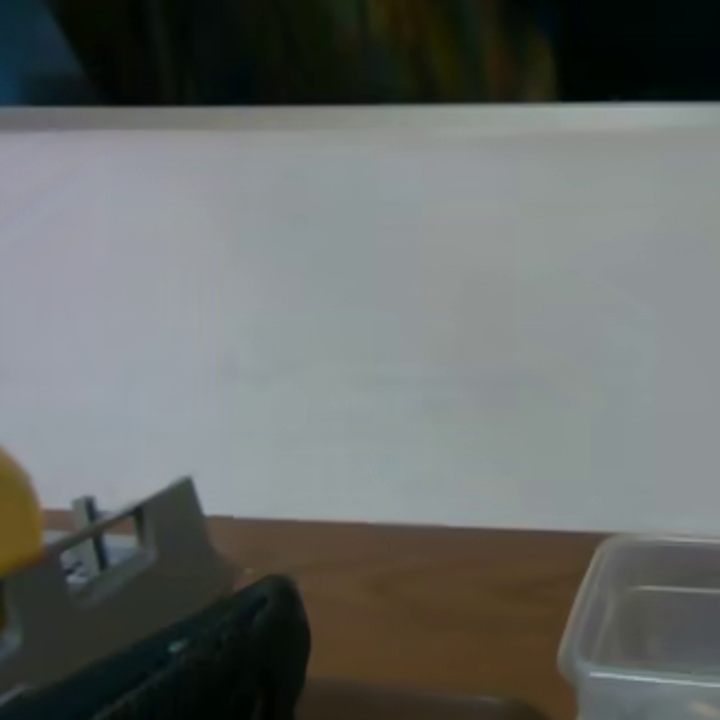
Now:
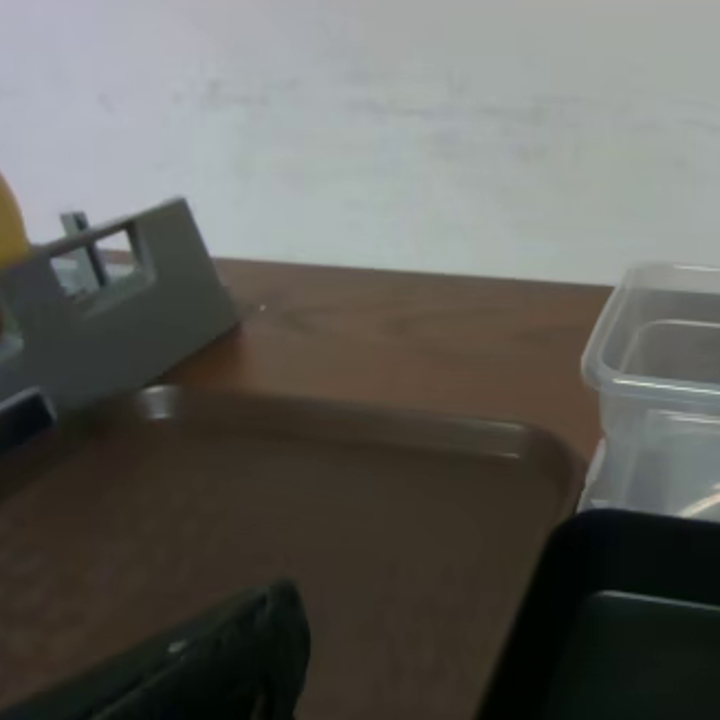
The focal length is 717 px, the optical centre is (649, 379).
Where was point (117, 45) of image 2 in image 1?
[143, 335]
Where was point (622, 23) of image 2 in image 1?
[590, 307]
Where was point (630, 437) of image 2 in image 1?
[607, 717]
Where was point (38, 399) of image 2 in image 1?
[22, 695]
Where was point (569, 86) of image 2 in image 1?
[545, 359]
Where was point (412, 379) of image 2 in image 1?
[396, 646]
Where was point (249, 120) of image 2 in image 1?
[254, 393]
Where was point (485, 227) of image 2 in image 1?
[468, 482]
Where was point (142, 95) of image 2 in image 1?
[157, 375]
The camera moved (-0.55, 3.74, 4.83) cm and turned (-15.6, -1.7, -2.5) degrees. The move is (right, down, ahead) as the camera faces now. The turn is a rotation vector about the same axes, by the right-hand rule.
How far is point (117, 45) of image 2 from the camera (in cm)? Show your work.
Same point in image 1: (143, 335)
Lens distortion: too large to triangulate
Estimated depth ≈ 57.5 cm
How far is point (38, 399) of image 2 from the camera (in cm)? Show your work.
Same point in image 1: (22, 695)
Lens distortion: too large to triangulate
Estimated depth ≈ 39.2 cm
